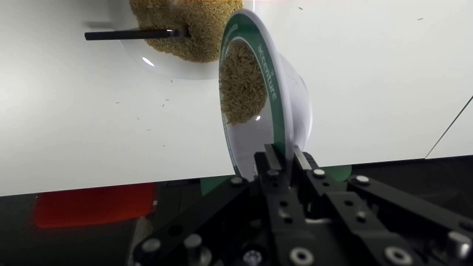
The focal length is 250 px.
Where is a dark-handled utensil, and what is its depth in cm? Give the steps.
Pixel: (138, 34)
Opposite edges: (84, 35), (188, 32)
Size in the image = √((188 − 84)² + (35 − 32)²) = 104 px
Physical size ≈ 14.9 cm
Depth = focal length × physical size / size in the image = 250 × 14.9 / 104 = 35.8 cm
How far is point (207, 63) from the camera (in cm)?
43.1
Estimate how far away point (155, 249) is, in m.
0.081
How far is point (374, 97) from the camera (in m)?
0.533
